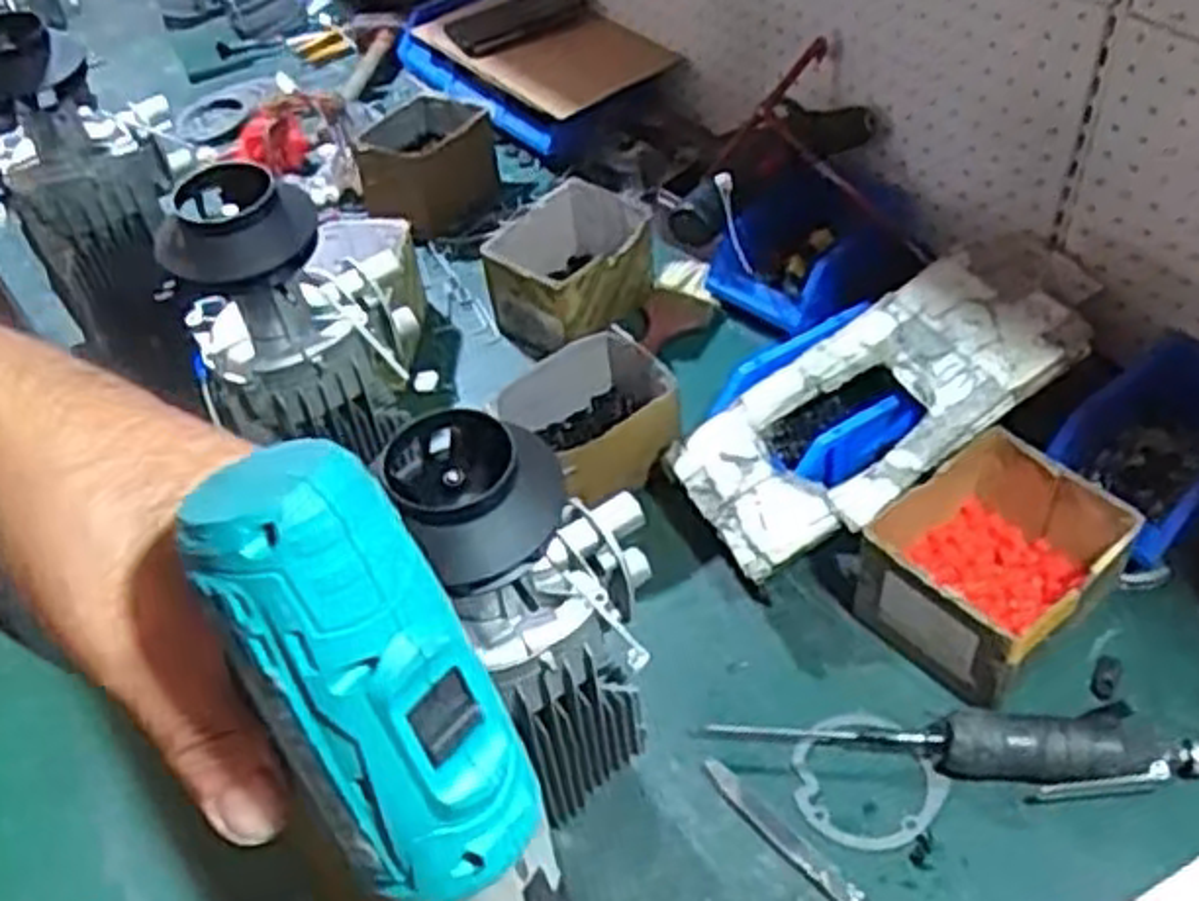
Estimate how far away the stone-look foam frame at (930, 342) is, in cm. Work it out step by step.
Edges: (711, 526), (1076, 265)
Actual size ≈ 35.4 cm
Size in the image = √((1076 − 711)² + (526 − 265)²) = 449 px
Focal length ≈ 1130 px
Distance = focal length × actual size ÷ size in the image = 1130 × 35.4 ÷ 449 = 89.1 cm
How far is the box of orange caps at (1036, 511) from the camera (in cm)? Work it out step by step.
Edges: (1075, 474), (899, 652)
Actual size ≈ 18.4 cm
Size in the image = √((1075 − 899)² + (652 − 474)²) = 250 px
Distance = focal length × actual size ÷ size in the image = 1130 × 18.4 ÷ 250 = 83.2 cm
